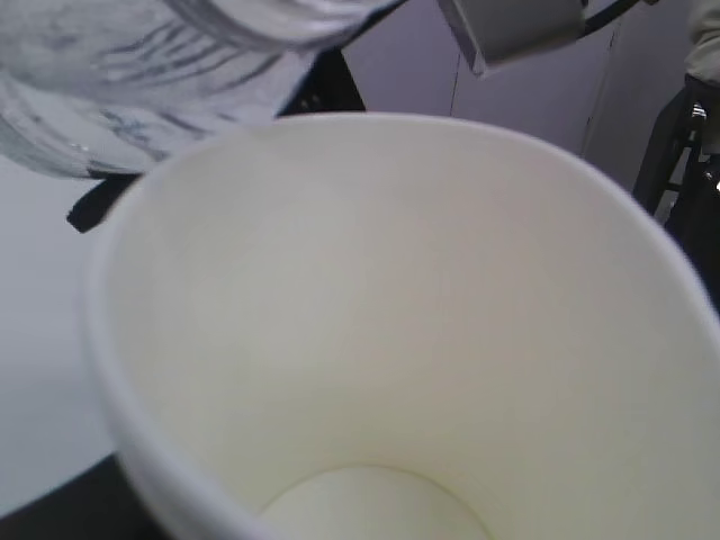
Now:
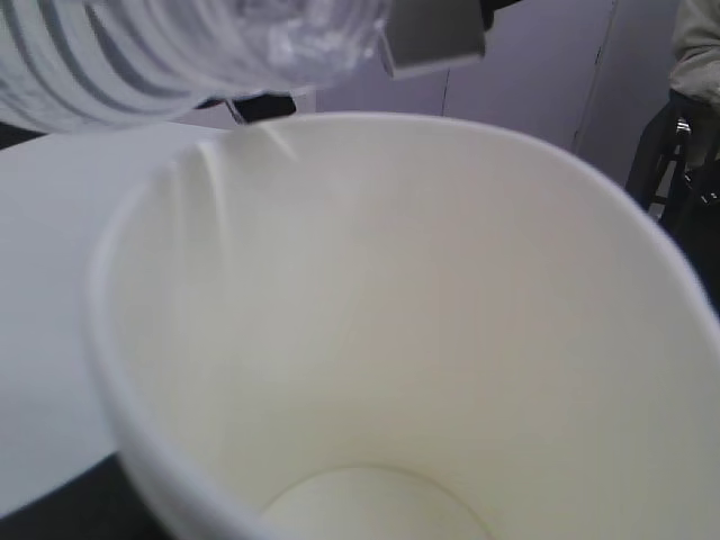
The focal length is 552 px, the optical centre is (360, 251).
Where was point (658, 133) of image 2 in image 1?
[673, 117]
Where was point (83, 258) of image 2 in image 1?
[93, 241]
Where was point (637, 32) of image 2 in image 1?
[652, 15]
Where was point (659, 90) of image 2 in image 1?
[674, 75]
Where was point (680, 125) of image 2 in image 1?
[695, 110]
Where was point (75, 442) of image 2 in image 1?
[86, 424]
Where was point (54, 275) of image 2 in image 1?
[64, 258]
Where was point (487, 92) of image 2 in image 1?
[499, 78]
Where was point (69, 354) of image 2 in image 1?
[79, 337]
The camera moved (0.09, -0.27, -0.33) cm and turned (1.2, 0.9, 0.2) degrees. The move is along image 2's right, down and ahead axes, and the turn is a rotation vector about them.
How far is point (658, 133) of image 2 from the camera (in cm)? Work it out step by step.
In image 1: (673, 117)
Lens distortion: small
With the camera's turn undone = (673, 117) rotated by (-1.2, -0.9, -0.2) degrees = (660, 129)
Shift in y = 129 − 133 = -4 px, too small to triangulate
Depth by eye ≈ 95.5 cm
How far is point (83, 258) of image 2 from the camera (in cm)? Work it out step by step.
In image 1: (93, 241)
Lens distortion: small
With the camera's turn undone = (93, 241) rotated by (-1.2, -0.9, -0.2) degrees = (82, 253)
Shift in y = 253 − 258 = -5 px, too small to triangulate
Depth by eye ≈ 38.8 cm
